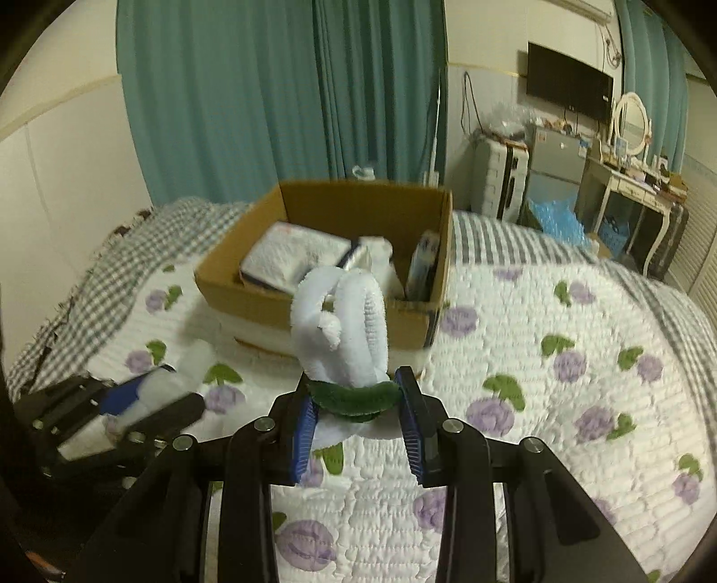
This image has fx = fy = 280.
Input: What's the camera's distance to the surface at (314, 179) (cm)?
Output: 183 cm
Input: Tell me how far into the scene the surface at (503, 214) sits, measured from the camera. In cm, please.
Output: 156 cm
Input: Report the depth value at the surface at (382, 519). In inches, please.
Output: 7 in
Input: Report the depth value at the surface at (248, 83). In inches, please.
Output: 37 in
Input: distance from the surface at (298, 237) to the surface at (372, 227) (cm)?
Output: 11 cm
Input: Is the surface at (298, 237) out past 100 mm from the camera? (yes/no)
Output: Yes
